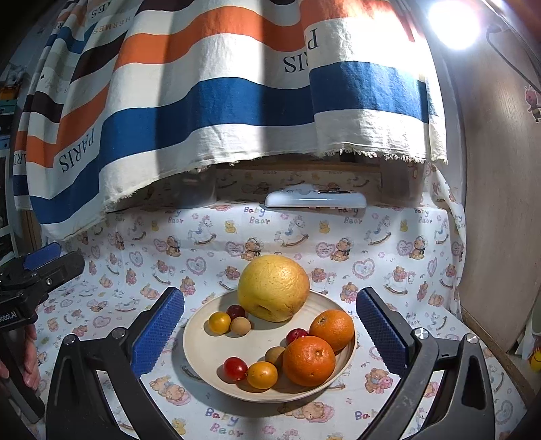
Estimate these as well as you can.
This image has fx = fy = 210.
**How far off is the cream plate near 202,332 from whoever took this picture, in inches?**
~8.9 in

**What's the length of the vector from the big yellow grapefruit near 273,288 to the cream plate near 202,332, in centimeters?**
~10.8 cm

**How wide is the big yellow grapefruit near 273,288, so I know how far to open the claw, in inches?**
~3.3 in

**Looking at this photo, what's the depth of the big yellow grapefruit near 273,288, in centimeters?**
~22.4 cm

